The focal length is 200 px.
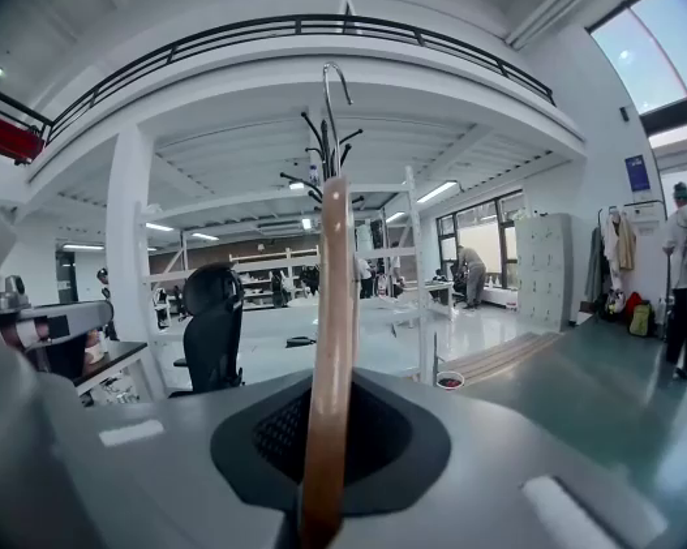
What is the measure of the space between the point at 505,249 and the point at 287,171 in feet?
15.244

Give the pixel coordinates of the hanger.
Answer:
(329, 363)

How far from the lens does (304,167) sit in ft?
8.803

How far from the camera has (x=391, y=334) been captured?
1903mm

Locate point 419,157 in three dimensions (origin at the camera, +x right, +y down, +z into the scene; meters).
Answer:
(1.136, -1.762, 2.592)

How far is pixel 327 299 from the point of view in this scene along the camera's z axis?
8.7cm

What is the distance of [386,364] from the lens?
1.382 m

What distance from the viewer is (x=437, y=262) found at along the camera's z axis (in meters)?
5.007

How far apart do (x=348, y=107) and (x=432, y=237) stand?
4177 mm

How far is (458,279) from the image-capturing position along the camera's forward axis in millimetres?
4253

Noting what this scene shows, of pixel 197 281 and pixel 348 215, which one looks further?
pixel 197 281

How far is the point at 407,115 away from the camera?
1.676 metres

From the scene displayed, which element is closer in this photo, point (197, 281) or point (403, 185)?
point (197, 281)

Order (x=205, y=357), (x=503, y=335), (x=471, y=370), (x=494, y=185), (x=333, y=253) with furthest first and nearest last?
1. (x=494, y=185)
2. (x=503, y=335)
3. (x=471, y=370)
4. (x=205, y=357)
5. (x=333, y=253)

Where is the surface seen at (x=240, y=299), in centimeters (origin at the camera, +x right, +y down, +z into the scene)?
(-38.8, 9.4, 69.1)

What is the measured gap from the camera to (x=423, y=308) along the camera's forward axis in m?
1.235

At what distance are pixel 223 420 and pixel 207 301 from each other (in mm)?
657

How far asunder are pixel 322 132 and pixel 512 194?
4.353 metres
